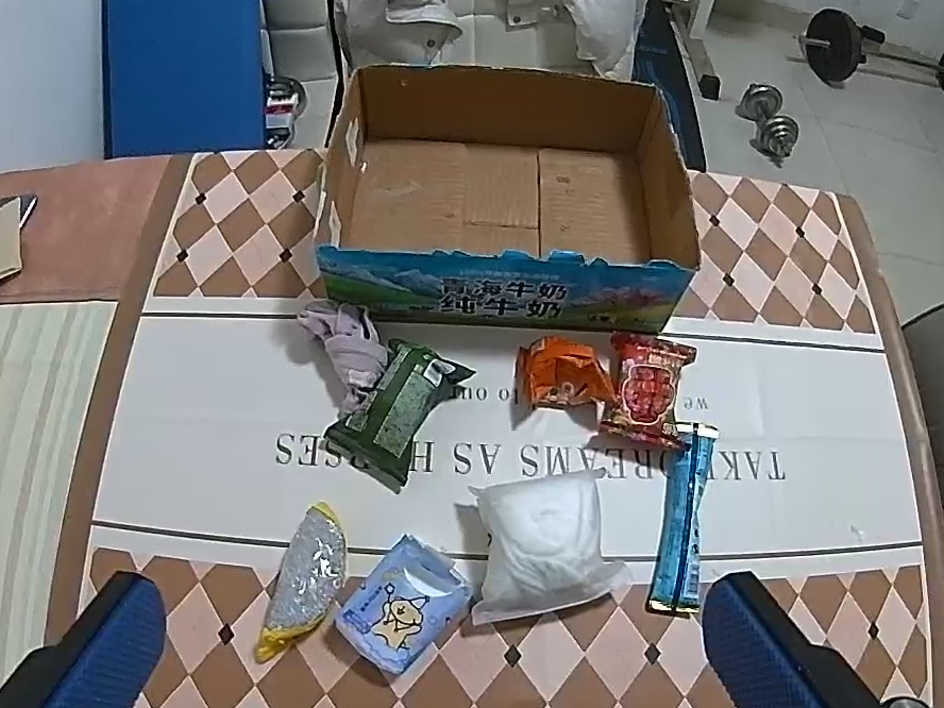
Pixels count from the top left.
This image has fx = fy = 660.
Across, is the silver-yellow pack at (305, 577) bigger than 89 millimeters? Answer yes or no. No.
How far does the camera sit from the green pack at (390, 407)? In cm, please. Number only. 57.7
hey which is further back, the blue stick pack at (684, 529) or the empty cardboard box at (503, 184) empty cardboard box
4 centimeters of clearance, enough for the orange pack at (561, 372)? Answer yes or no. No.
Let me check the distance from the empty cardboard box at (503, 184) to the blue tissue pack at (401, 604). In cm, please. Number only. 45.7
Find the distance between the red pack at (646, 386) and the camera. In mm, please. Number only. 585
